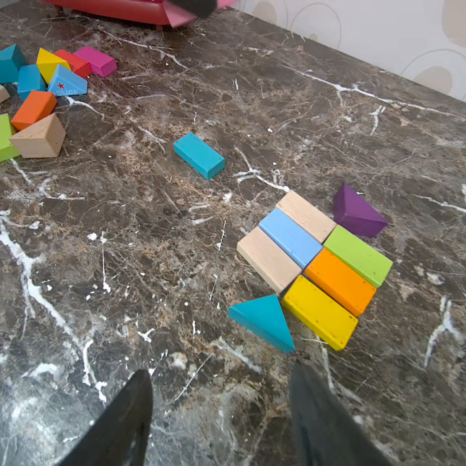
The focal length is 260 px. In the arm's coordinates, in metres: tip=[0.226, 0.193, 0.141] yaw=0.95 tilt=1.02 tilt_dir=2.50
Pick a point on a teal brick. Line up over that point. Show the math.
Teal brick: pixel (199, 156)
Where the gripper would land: (217, 394)
Gap right in the picture: about -0.026 m
Gap up in the picture: about 0.226 m
Picture right, in the arm's axes = (cos(yaw), sin(yaw)) = (cos(0.95), sin(0.95)) = (0.582, 0.813)
Picture up, in the arm's axes = (-sin(yaw), cos(yaw)) = (-0.813, 0.582)
Move = gap right * picture right + gap up * picture up = -0.026 * (0.582, 0.813) + 0.226 * (-0.813, 0.582) = (-0.199, 0.110) m
Goal = tip + move = (0.226, 0.193) + (-0.199, 0.110) = (0.027, 0.303) m
Length of the move = sqrt((-0.199)^2 + 0.110^2) = 0.227 m
Lined up to begin with (within 0.02 m)? 0.227 >= 0.02, so no
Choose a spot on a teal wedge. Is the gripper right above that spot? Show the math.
Teal wedge: pixel (262, 321)
Where the gripper would land: (217, 394)
Gap right in the picture: about 0.034 m
Gap up in the picture: about 0.047 m
Picture right, in the arm's axes = (cos(yaw), sin(yaw)) = (cos(0.95), sin(0.95)) = (0.582, 0.813)
Picture up, in the arm's axes = (-sin(yaw), cos(yaw)) = (-0.813, 0.582)
Move = gap right * picture right + gap up * picture up = 0.034 * (0.582, 0.813) + 0.047 * (-0.813, 0.582) = (-0.018, 0.055) m
Goal = tip + move = (0.226, 0.193) + (-0.018, 0.055) = (0.208, 0.248) m
Length of the move = sqrt((-0.018)^2 + 0.055^2) = 0.058 m
Lined up (within 0.02 m)? 0.058 >= 0.02, so no
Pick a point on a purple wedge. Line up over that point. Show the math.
Purple wedge: pixel (356, 213)
Where the gripper would land: (217, 394)
Gap right in the picture: about 0.135 m
Gap up in the picture: about 0.145 m
Picture right, in the arm's axes = (cos(yaw), sin(yaw)) = (cos(0.95), sin(0.95)) = (0.582, 0.813)
Picture up, in the arm's axes = (-sin(yaw), cos(yaw)) = (-0.813, 0.582)
Move = gap right * picture right + gap up * picture up = 0.135 * (0.582, 0.813) + 0.145 * (-0.813, 0.582) = (-0.039, 0.194) m
Goal = tip + move = (0.226, 0.193) + (-0.039, 0.194) = (0.187, 0.387) m
Length of the move = sqrt((-0.039)^2 + 0.194^2) = 0.198 m
Lined up to begin with (within 0.02 m)? 0.198 >= 0.02, so no
